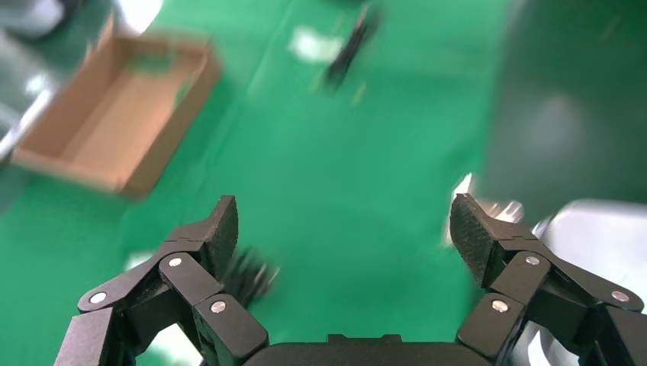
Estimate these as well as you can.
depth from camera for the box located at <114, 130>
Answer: Maybe 46.8 cm.
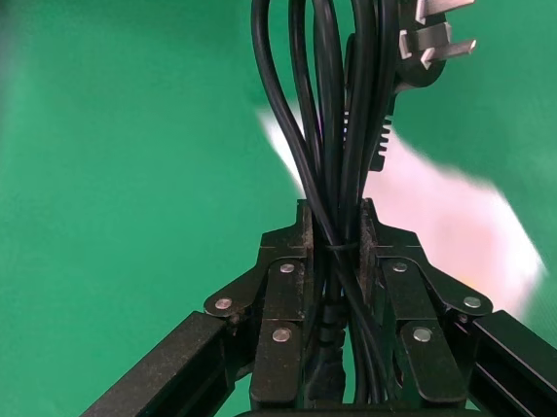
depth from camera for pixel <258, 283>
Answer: Maybe 11.7 cm.
